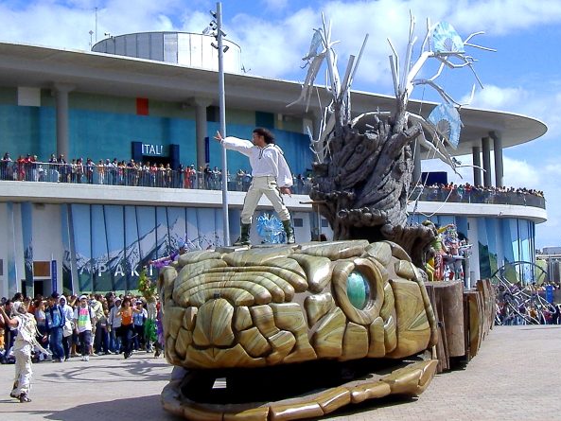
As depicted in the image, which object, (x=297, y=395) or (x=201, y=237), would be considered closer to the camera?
(x=297, y=395)

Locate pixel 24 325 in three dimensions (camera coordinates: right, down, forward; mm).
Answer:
(-4105, 1848, 13825)

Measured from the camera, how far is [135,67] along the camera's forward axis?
36.4 meters

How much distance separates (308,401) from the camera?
10.1 meters

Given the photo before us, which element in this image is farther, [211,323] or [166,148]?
[166,148]

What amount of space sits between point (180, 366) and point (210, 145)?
1225 inches

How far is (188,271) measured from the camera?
10722 millimetres

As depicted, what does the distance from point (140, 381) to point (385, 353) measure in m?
6.86

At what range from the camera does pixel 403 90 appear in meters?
18.9

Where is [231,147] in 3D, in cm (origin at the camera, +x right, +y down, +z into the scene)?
(-74, -96, 1311)

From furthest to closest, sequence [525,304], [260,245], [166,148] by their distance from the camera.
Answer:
1. [166,148]
2. [525,304]
3. [260,245]

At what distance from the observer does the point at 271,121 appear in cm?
4404

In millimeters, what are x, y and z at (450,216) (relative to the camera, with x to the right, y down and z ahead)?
(8885, 296, 45713)

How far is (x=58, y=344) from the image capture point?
21351 mm

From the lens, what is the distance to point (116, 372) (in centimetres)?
1824

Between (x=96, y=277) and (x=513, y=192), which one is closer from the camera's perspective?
(x=96, y=277)

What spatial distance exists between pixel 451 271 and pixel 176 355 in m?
17.9

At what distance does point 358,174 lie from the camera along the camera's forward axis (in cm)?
1710

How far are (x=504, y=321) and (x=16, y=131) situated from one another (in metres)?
21.1

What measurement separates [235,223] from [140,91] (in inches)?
285

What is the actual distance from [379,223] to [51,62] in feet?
72.8

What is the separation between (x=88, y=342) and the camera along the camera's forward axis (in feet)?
72.5

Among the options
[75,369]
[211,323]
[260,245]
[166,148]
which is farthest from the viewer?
[166,148]
